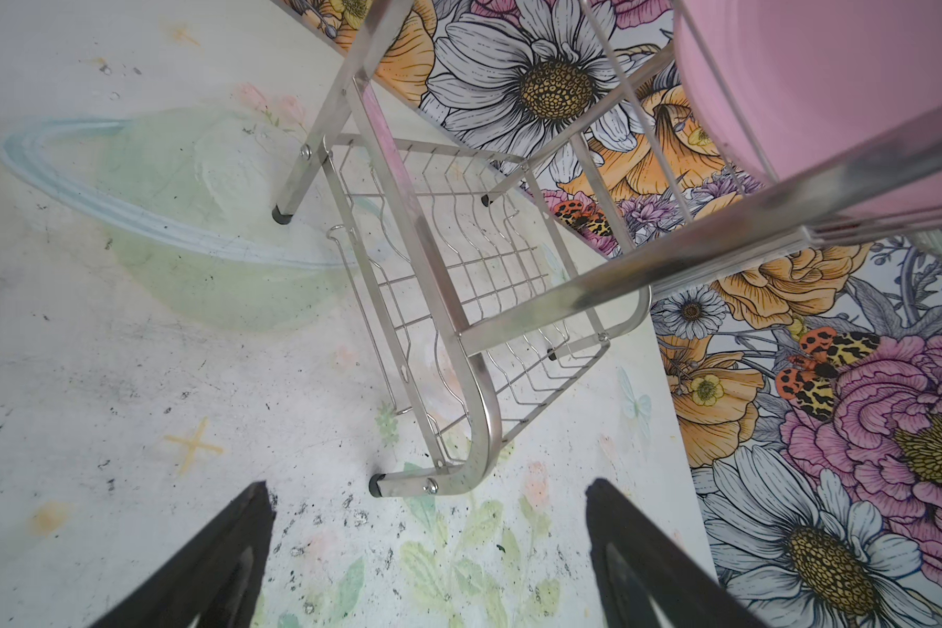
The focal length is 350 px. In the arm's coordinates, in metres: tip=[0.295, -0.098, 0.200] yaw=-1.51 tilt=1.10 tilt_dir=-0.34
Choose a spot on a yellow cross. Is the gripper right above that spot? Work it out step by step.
Yellow cross: at (193, 442)
Going straight down, the gripper lands at: (250, 508)
Gap right in the image ≈ -0.040 m
Gap up in the image ≈ 0.034 m
Image right, in the arm's axes = (cos(yaw), sin(yaw)) = (cos(-1.51), sin(-1.51)) = (0.061, -0.998)
Image up, in the arm's axes = (-sin(yaw), cos(yaw)) = (0.998, 0.061)
Move = gap right × image right + gap up × image up = -0.040 × (0.061, -0.998) + 0.034 × (0.998, 0.061) = (0.031, 0.042) m
Goal = tip + move = (0.295, -0.098) + (0.031, 0.042) = (0.326, -0.056) m
Length of the move = √(0.031² + 0.042²) = 0.052 m
Lined up (within 0.02 m)? 0.052 ≥ 0.02, so no
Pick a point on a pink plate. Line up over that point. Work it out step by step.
Pink plate: at (834, 69)
Going straight down, the gripper lands at: (250, 508)
Gap right in the image ≈ 0.135 m
Gap up in the image ≈ 0.157 m
Image right, in the arm's axes = (cos(yaw), sin(yaw)) = (cos(-1.51), sin(-1.51)) = (0.061, -0.998)
Image up, in the arm's axes = (-sin(yaw), cos(yaw)) = (0.998, 0.061)
Move = gap right × image right + gap up × image up = 0.135 × (0.061, -0.998) + 0.157 × (0.998, 0.061) = (0.165, -0.125) m
Goal = tip + move = (0.295, -0.098) + (0.165, -0.125) = (0.460, -0.223) m
Length of the move = √(0.165² + (-0.125)²) = 0.207 m
Lined up before moving (within 0.02 m)? 0.207 ≥ 0.02, so no
